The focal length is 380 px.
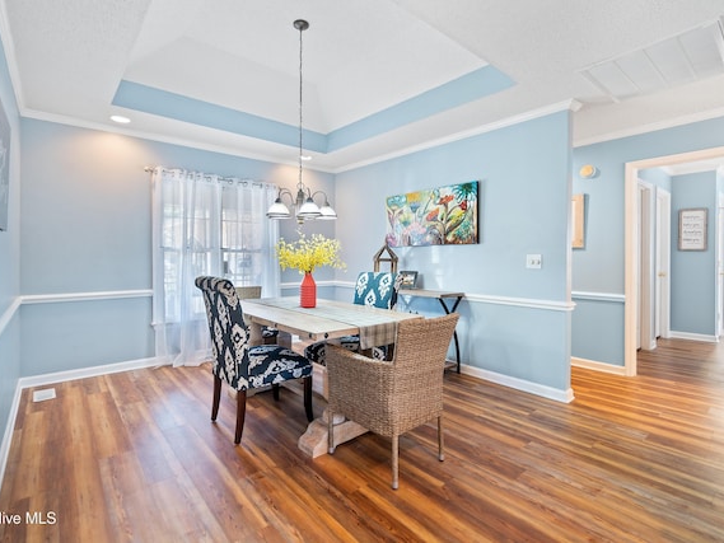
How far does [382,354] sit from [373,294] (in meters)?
0.91

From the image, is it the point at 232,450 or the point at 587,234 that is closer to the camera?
the point at 232,450

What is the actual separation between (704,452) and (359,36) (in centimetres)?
387

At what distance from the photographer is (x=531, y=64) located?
258cm

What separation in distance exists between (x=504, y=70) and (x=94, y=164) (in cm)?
371

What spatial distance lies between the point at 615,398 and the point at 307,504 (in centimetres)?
278

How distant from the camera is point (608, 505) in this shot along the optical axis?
1.86 m

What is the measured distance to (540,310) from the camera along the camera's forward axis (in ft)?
11.1

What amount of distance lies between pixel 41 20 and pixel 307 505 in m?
2.96

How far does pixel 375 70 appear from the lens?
11.9 ft

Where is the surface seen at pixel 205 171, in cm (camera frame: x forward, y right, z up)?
(424, -178, 114)

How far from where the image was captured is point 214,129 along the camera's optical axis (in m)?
3.80

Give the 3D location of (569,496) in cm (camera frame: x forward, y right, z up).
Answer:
(193, 103, -112)

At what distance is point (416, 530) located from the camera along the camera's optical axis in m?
1.66

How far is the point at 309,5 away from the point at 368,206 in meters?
2.46

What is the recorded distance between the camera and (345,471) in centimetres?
210

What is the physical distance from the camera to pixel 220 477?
2.02m

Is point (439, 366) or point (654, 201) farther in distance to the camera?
point (654, 201)

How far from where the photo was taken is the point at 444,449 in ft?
7.73

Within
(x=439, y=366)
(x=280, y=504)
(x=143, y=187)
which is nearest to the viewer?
(x=280, y=504)

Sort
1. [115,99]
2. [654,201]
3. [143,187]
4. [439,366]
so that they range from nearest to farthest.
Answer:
[439,366] < [115,99] < [143,187] < [654,201]

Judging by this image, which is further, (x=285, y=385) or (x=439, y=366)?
(x=285, y=385)

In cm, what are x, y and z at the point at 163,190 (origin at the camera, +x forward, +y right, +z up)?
(388, -208, 85)
